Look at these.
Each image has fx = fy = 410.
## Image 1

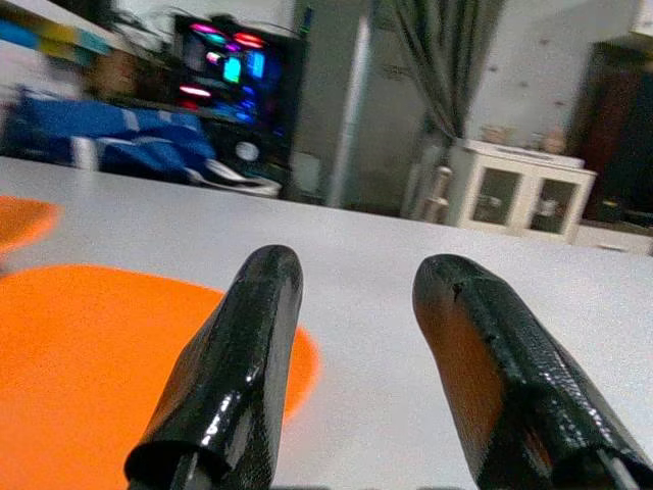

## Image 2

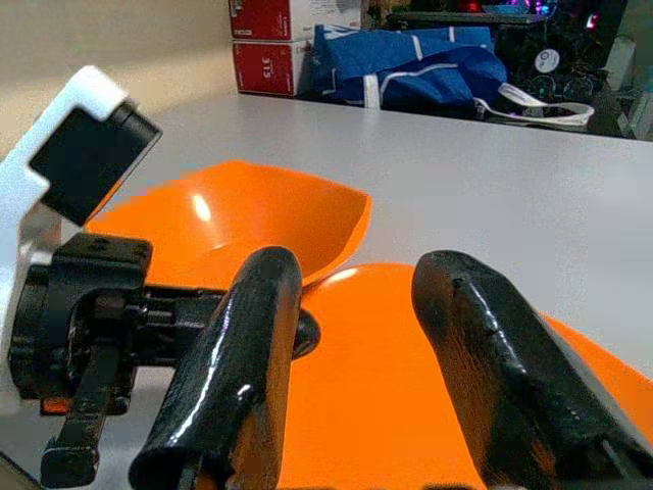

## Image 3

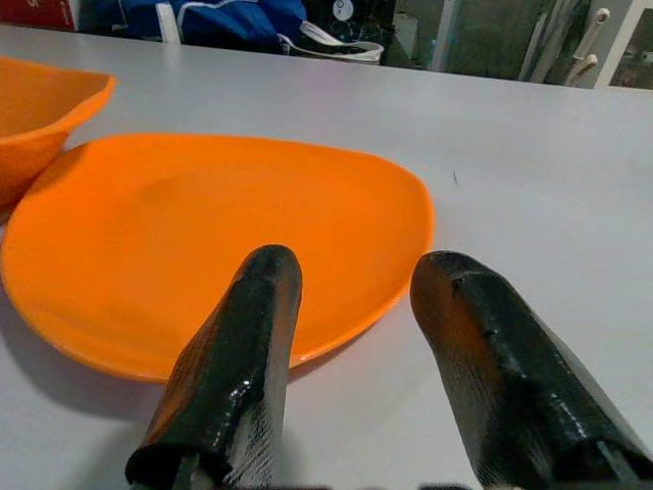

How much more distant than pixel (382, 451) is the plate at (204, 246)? 8.2 cm
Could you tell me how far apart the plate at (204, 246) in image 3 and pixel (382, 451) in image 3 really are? 13.2 cm
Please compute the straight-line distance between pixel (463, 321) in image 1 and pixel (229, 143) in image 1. 106.3 cm
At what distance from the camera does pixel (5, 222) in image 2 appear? 11.6 cm
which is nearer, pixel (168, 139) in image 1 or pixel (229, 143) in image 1 Pixel (168, 139) in image 1
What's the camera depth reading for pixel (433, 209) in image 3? 26.3 cm
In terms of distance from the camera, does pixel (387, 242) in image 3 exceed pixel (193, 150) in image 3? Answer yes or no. No
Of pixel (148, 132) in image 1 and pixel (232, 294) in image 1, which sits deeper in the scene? Pixel (148, 132) in image 1
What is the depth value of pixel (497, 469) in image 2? 6.7 cm
